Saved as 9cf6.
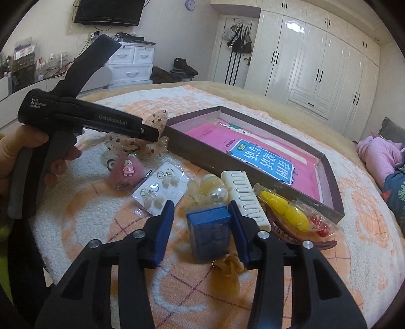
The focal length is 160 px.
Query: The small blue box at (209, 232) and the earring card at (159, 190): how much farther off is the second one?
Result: Approximately 5.2 centimetres
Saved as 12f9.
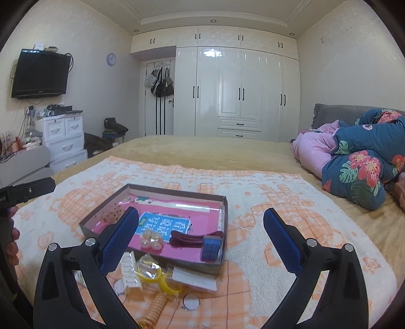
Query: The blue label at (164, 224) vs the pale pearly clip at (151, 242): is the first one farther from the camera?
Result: Yes
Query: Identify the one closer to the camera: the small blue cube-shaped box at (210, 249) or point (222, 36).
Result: The small blue cube-shaped box at (210, 249)
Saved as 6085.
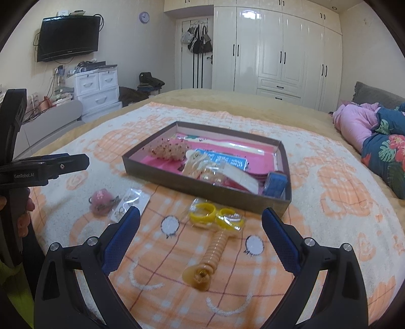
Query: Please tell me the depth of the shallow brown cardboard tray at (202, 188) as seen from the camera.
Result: Approximately 22.8 centimetres
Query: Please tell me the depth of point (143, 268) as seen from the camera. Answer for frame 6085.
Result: Approximately 13.6 centimetres
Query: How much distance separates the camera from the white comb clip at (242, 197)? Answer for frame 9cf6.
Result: Approximately 13.6 centimetres
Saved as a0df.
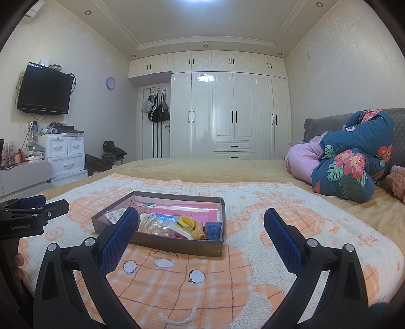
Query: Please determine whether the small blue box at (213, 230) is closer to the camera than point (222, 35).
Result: Yes
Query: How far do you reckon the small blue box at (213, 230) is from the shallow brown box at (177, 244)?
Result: Approximately 7.6 centimetres
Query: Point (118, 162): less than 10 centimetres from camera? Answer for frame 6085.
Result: No
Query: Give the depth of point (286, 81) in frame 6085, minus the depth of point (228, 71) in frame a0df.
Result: -54.8 centimetres
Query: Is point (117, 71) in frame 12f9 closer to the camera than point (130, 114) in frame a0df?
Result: Yes
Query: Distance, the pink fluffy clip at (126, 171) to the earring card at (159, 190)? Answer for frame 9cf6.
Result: Approximately 3.8 centimetres
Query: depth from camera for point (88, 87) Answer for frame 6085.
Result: Approximately 103.1 centimetres
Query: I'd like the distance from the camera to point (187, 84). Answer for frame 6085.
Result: Approximately 311.0 centimetres
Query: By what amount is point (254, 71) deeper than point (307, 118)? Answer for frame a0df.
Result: Approximately 47.1 centimetres
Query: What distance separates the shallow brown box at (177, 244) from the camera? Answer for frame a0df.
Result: Approximately 25.7 centimetres
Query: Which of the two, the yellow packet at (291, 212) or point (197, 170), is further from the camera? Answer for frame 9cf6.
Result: Point (197, 170)
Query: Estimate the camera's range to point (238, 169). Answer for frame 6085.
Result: Approximately 25.9 centimetres
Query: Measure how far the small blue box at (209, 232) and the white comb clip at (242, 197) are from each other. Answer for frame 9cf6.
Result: Approximately 5.1 centimetres
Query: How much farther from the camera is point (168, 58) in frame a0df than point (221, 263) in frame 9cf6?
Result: 248.3 centimetres
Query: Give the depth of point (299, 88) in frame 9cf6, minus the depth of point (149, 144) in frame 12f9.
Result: 65.5 centimetres
